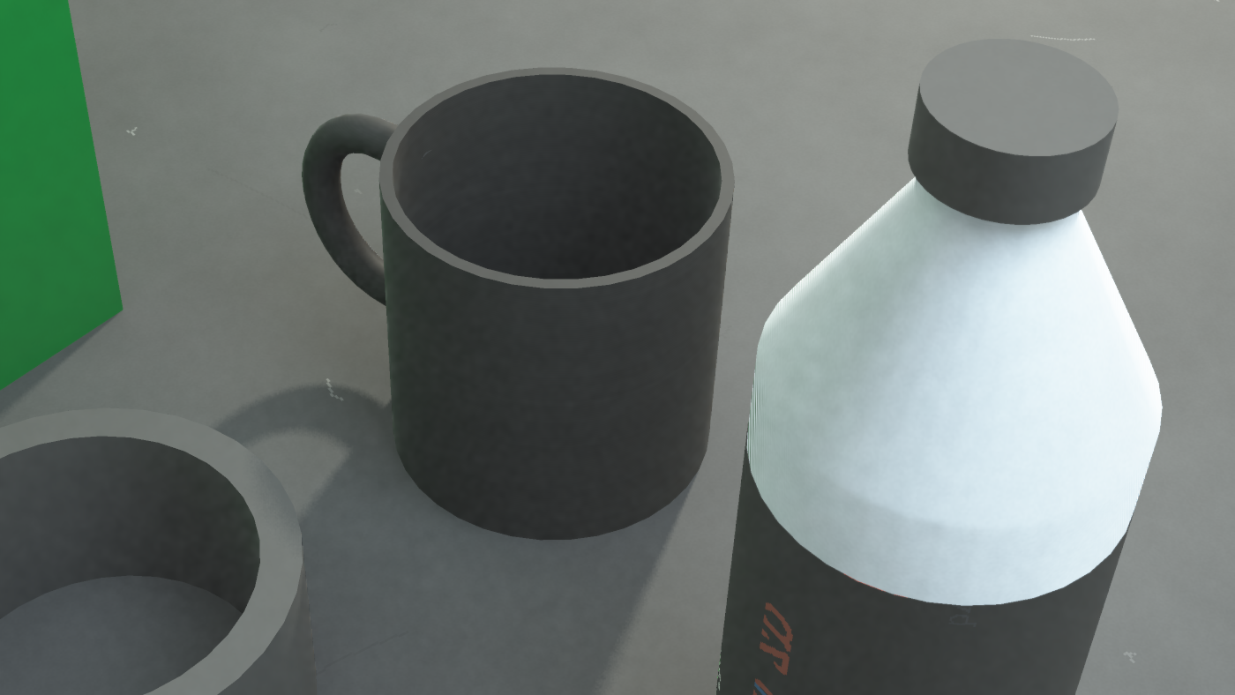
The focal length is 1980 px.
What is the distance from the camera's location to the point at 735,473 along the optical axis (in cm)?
50.8

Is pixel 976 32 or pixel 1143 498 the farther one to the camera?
pixel 976 32

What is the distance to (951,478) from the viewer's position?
12.36 inches

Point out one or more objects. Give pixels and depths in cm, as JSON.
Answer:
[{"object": "bottle", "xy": [948, 413], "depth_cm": 31.2}]

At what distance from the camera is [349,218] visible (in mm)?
522

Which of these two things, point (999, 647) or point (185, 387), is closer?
point (999, 647)

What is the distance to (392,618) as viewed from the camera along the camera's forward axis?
18.49 inches

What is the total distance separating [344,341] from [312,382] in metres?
0.02

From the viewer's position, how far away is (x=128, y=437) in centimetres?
44.3

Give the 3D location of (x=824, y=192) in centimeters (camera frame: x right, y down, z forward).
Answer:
(6.2, -4.6, 59.3)

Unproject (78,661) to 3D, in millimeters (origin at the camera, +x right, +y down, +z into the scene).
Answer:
(-124, 72, 457)

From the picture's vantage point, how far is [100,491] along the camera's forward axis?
0.46 m

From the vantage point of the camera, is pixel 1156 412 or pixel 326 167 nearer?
pixel 1156 412

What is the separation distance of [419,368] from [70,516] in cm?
8.7

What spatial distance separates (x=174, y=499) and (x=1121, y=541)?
0.720 ft

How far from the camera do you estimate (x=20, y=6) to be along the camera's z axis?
0.47 metres

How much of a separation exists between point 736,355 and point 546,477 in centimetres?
8.7

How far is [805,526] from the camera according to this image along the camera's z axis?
1.094 ft
